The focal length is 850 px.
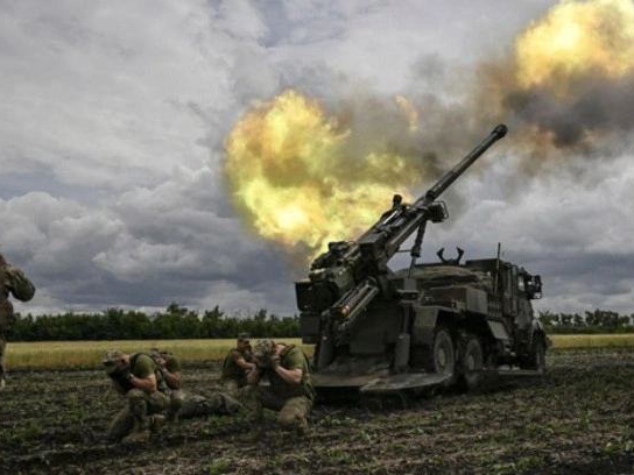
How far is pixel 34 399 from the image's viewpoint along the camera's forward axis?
1693 cm

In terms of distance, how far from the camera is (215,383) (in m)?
21.2

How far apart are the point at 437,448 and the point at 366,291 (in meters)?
5.36

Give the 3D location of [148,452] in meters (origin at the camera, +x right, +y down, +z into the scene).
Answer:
(-2.02, 2.58, 10.23)

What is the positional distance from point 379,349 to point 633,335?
187 feet

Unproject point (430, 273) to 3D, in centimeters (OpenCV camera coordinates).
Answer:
(248, 78, 1864)

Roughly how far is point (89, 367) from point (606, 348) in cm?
3001

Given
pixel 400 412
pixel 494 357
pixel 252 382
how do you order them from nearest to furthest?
pixel 252 382 → pixel 400 412 → pixel 494 357

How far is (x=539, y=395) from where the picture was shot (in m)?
16.7

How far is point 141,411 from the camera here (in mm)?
11043

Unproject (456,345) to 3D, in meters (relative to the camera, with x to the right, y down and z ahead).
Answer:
(2.81, 2.18, 17.29)

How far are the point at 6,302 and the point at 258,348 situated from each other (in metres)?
3.67

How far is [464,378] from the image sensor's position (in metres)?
17.4

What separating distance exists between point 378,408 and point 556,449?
211 inches

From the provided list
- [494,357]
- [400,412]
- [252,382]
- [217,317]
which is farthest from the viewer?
[217,317]

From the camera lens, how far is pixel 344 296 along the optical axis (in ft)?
48.5

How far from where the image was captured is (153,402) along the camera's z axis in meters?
11.3

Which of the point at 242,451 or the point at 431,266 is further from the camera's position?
the point at 431,266

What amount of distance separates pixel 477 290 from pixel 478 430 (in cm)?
653

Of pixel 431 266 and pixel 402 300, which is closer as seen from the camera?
pixel 402 300

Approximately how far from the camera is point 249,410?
11.9m

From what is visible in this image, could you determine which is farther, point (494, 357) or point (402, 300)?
point (494, 357)

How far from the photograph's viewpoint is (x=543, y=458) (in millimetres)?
9242
